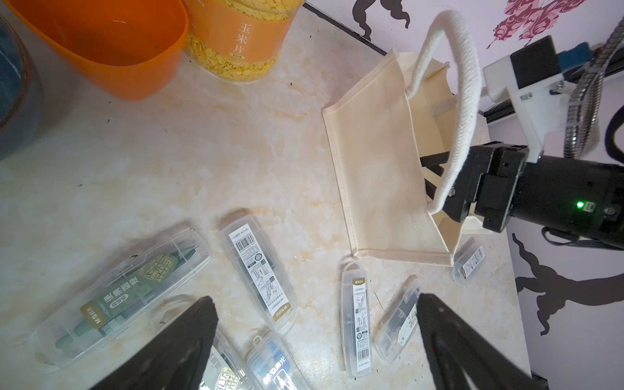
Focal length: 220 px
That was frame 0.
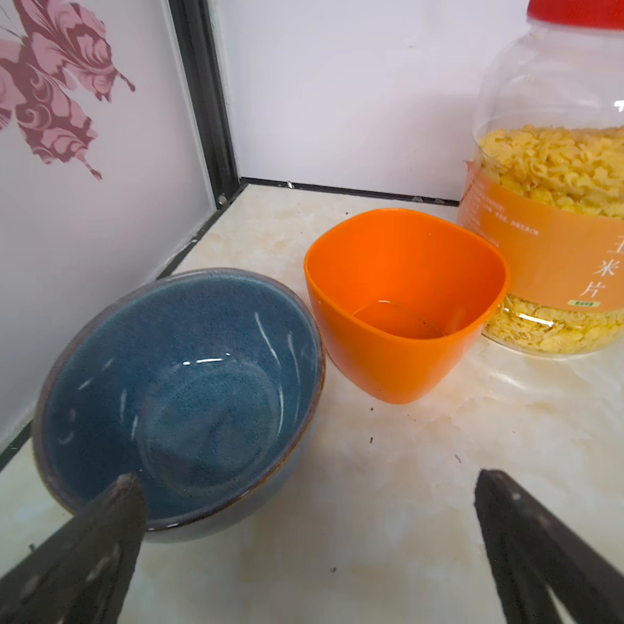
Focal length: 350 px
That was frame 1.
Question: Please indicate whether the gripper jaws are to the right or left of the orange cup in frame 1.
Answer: Left

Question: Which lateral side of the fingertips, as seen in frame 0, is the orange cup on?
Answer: Left

